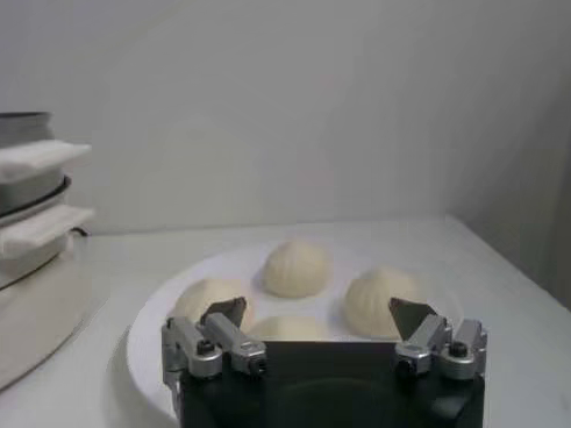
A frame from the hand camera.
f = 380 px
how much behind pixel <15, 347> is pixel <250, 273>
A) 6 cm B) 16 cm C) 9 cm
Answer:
B
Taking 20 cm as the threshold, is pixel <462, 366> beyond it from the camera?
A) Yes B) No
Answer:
B
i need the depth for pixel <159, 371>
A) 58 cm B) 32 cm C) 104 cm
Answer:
B
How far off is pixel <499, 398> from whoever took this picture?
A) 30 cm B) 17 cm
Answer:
A
